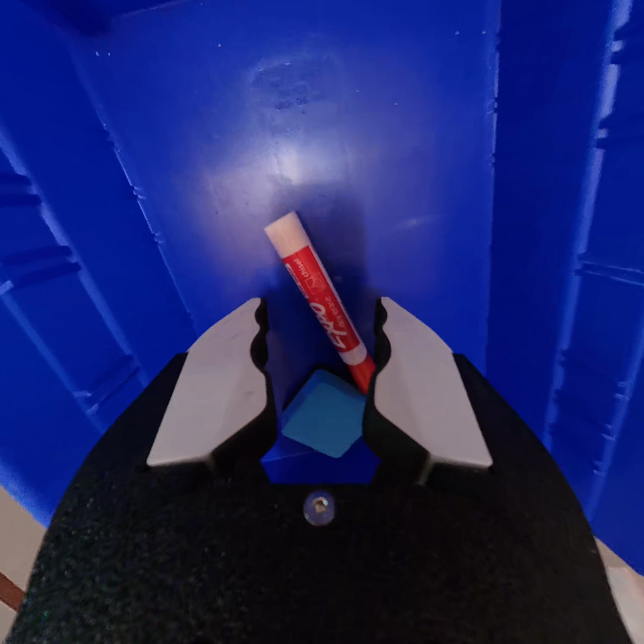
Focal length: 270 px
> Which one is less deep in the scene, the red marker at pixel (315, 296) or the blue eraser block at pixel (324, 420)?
The red marker.
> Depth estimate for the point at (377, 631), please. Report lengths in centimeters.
3.7 centimeters.
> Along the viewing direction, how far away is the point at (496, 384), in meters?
0.185 meters.
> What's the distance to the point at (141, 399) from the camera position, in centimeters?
7.4 centimeters.
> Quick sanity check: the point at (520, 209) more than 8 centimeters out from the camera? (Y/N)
Y.
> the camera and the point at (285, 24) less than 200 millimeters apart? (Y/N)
Y.
